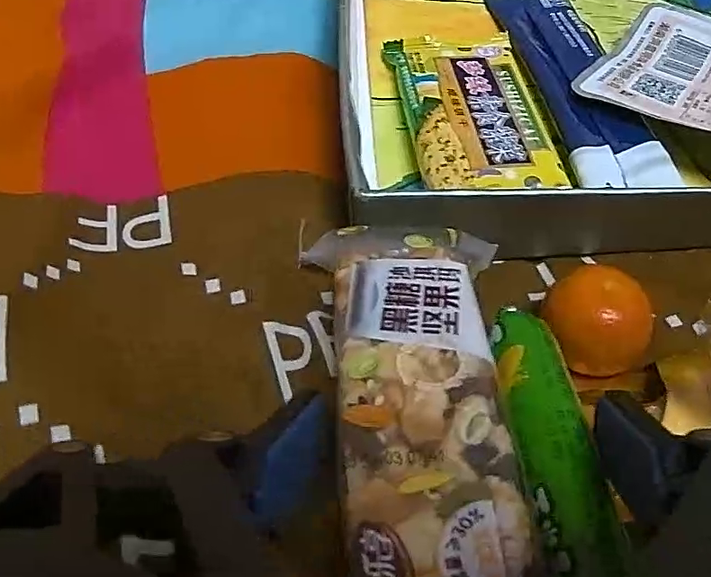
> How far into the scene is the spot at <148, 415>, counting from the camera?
136 mm
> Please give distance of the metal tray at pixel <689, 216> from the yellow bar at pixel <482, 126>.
85 mm
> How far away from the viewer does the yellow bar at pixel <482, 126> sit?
244 mm
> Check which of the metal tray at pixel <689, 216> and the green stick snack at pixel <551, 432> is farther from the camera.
the metal tray
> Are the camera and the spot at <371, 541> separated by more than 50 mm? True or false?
true
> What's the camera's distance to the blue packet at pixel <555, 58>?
279 mm
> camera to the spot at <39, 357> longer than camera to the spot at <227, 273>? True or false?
false
